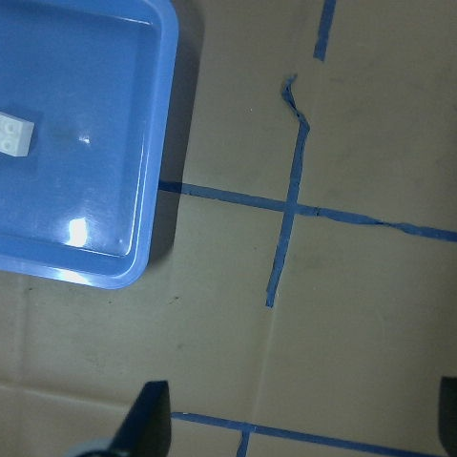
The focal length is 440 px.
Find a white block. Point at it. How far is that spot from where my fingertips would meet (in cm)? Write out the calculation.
Where the fingertips would meet: at (301, 388), depth ~ 16.0 cm
White block: at (7, 134), depth ~ 39.4 cm
Forward = object depth - fingertip depth = 39.4 - 16.0 = 23.4 cm
Right of the fingertips ~ -24.5 cm
Down from the fingertips ~ -14.2 cm
Total distance = sqrt(forward**2 + right**2 + down**2) = sqrt(23.4**2 + (-24.5)**2 + (-14.2)**2) = 36.7 cm
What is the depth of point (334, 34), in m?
0.384
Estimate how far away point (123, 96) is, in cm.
40.2
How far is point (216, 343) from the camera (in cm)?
45.2
